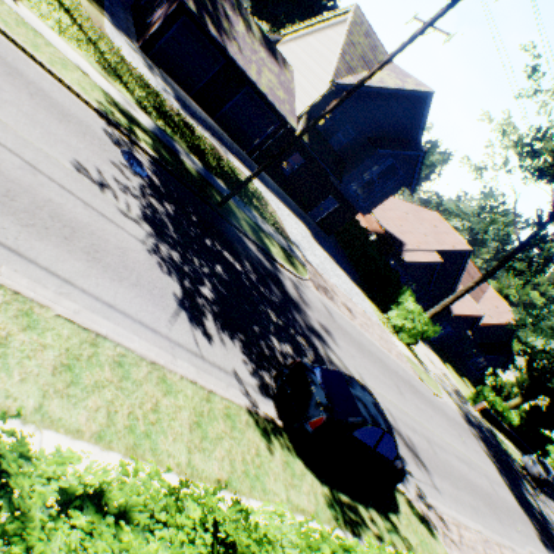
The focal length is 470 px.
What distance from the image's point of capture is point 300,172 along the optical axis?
1315 inches

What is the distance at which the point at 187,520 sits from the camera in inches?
162

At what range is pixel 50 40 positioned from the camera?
44.8 ft

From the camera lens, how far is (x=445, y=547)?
1471cm

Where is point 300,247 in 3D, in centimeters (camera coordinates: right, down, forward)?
(110, -166, 2599)

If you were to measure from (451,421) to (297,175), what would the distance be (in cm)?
1813

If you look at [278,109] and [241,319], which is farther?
[278,109]

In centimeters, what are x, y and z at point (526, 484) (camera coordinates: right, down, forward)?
(1784, 1506, 3867)

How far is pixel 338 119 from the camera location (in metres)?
31.5

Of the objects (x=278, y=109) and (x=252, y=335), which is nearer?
(x=252, y=335)

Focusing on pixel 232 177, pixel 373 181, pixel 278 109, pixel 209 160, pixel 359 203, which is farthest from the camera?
pixel 373 181

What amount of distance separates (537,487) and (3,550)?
47.3 metres

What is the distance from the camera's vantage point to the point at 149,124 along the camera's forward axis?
661 inches

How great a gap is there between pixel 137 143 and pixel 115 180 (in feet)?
11.3

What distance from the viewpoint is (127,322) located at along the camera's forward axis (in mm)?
8263

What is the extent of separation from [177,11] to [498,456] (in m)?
35.6

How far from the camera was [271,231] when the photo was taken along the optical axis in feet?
72.6

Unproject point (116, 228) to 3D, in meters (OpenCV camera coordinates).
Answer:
(-3.60, -1.10, 10.04)

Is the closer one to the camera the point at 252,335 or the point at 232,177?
the point at 252,335

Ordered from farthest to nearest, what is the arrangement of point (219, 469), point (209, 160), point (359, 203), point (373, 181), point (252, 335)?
point (373, 181) > point (359, 203) > point (209, 160) > point (252, 335) > point (219, 469)

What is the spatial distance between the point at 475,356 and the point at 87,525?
6160 cm

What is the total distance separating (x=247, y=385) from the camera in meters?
10.8

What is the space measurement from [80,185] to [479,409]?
132 feet
